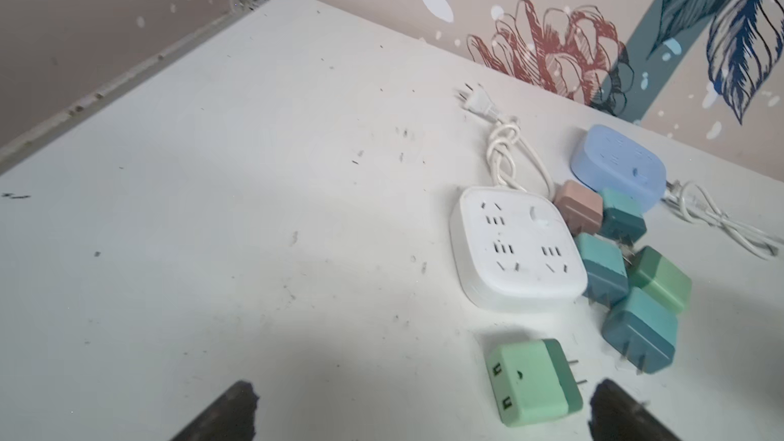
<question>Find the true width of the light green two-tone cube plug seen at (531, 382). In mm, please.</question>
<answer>50 millimeters</answer>
